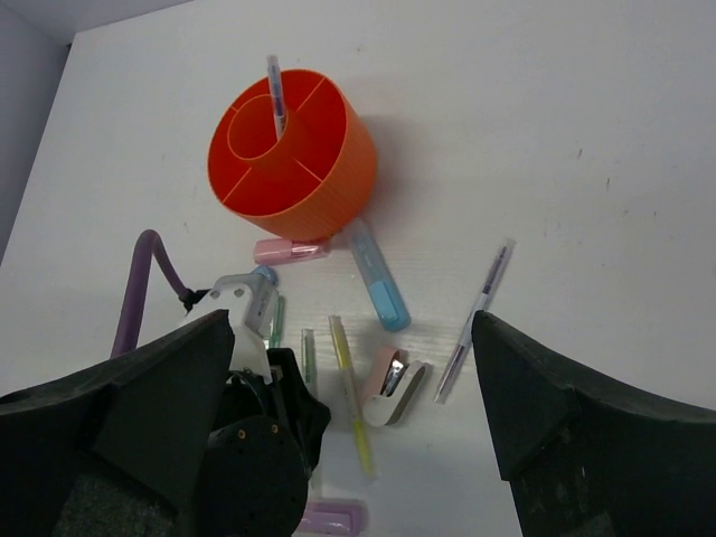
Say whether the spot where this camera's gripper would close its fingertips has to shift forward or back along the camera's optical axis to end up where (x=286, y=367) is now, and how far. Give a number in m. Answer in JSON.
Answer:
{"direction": "forward", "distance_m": 0.162}

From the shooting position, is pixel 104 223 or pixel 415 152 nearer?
pixel 415 152

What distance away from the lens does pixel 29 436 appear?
0.061 metres

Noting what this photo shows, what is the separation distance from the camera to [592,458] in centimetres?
6.9

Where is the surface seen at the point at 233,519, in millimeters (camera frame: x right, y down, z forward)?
(-55, 103, 177)

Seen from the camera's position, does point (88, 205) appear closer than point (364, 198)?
No

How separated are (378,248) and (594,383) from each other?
347mm

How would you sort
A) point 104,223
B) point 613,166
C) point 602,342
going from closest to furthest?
point 602,342 < point 613,166 < point 104,223

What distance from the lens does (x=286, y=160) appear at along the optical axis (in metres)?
0.374

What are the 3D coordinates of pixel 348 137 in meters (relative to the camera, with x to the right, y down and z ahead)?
(-0.016, -0.107, 0.365)

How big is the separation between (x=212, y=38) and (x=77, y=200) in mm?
306

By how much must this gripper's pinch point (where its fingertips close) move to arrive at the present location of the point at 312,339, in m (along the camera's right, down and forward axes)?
(-0.048, 0.054, 0.282)

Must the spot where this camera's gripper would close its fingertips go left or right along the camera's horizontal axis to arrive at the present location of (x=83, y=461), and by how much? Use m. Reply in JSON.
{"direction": "left", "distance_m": 0.042}

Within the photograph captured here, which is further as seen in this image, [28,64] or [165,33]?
[28,64]

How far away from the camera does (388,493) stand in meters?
0.367

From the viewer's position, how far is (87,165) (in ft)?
2.138

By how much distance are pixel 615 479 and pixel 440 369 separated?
0.322 m

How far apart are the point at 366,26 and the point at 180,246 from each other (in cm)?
34.3

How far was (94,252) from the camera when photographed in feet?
1.944

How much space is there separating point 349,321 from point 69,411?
13.94 inches

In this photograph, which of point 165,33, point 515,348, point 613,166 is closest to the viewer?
point 515,348

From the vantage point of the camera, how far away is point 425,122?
17.55 inches

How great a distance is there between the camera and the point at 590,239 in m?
0.357

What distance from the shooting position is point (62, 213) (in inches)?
25.35

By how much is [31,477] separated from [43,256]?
28.19 inches

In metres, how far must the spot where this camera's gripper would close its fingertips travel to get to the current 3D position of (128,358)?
0.070

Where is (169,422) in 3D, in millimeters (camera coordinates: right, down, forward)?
(-47, 37, 103)
